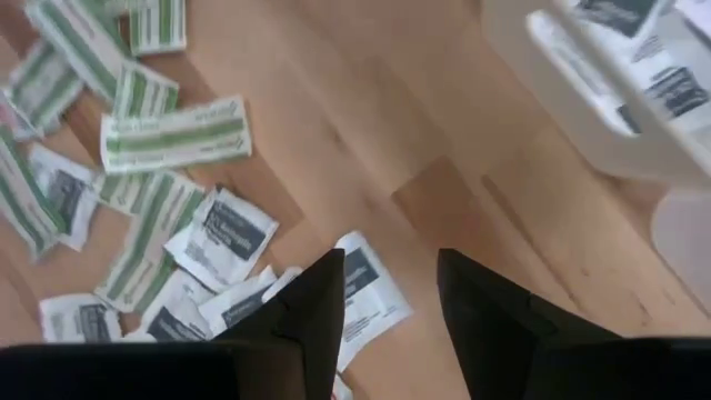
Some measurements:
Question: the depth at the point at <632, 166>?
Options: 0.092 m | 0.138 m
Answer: 0.138 m

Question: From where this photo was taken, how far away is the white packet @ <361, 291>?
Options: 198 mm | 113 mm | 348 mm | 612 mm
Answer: 198 mm

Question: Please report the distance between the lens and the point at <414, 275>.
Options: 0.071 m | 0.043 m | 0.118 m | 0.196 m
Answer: 0.196 m

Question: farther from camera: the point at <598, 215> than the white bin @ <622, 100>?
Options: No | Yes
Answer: Yes

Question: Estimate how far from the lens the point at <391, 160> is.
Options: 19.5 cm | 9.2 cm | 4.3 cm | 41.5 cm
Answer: 19.5 cm

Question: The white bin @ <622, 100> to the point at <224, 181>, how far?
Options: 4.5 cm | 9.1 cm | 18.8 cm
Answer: 18.8 cm

